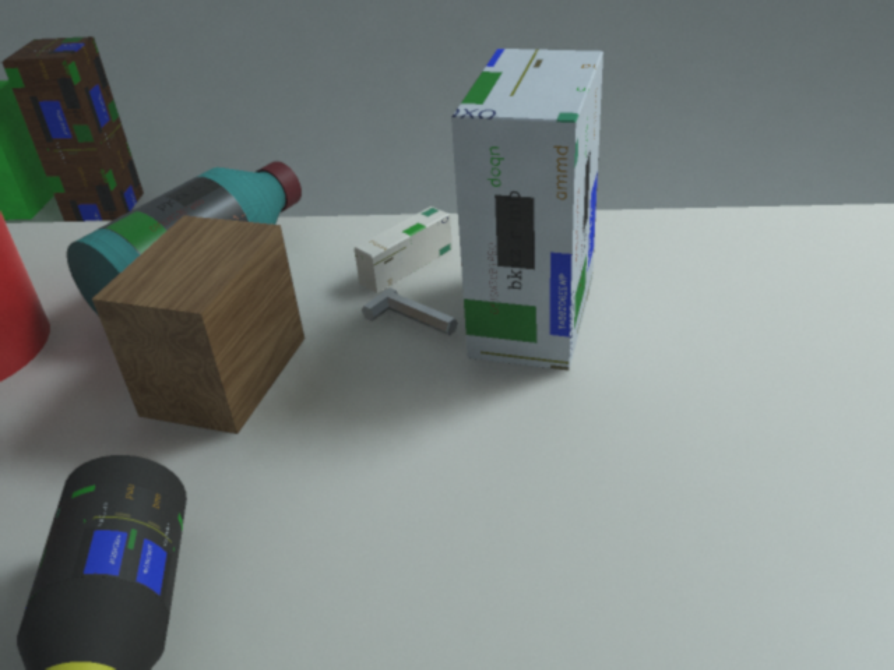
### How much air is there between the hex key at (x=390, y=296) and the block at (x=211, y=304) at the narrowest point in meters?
0.034m

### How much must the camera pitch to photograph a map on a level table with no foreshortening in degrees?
53 deg

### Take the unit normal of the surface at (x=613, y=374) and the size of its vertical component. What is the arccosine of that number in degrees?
0 deg

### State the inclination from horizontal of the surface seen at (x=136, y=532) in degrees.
40 deg

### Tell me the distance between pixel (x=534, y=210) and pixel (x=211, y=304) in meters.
0.145m

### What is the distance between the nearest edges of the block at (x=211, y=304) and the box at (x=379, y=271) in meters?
0.053m

